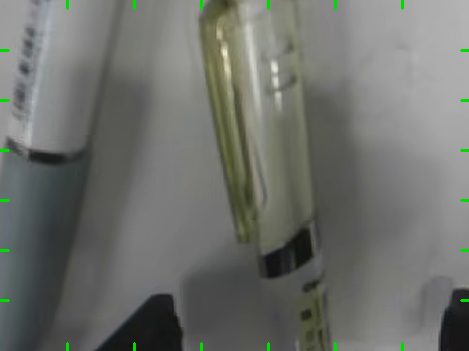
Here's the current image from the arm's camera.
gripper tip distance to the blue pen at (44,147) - 5.4 cm
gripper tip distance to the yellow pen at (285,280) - 1.6 cm
